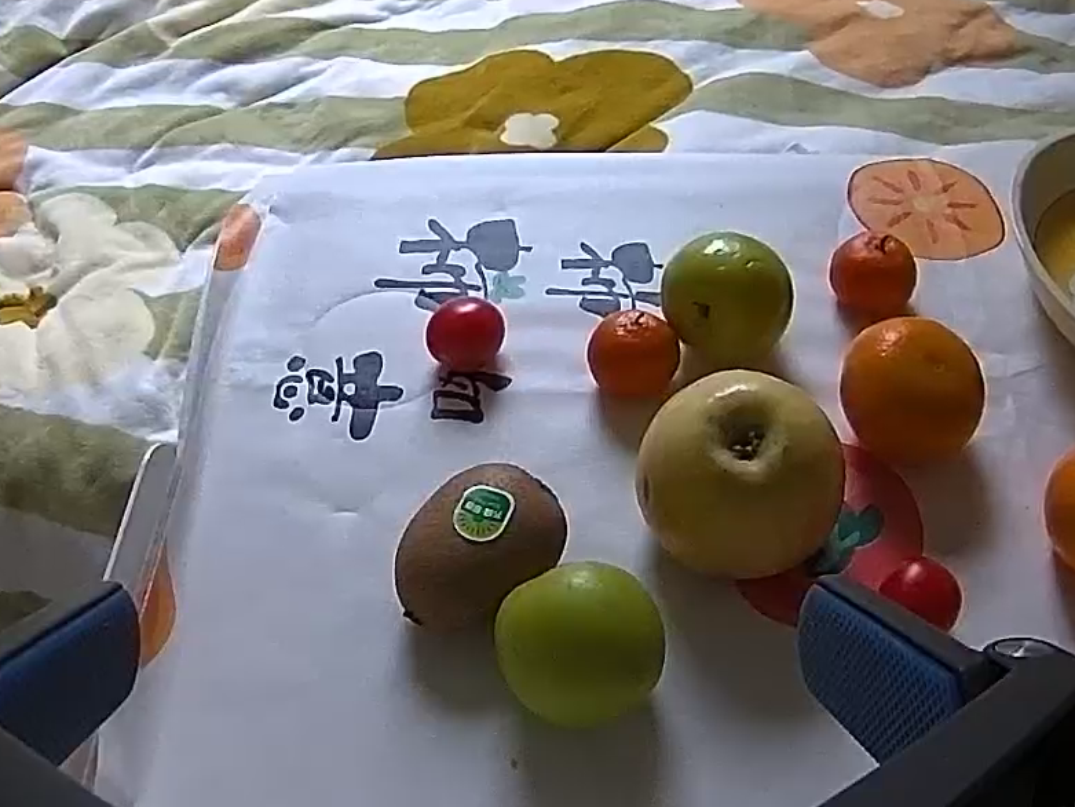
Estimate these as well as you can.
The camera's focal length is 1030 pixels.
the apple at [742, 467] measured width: 7.0 centimeters
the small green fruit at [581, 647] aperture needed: 5.1 centimeters
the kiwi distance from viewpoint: 33.4 centimeters
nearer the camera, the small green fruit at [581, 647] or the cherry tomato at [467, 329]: The small green fruit
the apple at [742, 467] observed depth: 31.9 centimeters
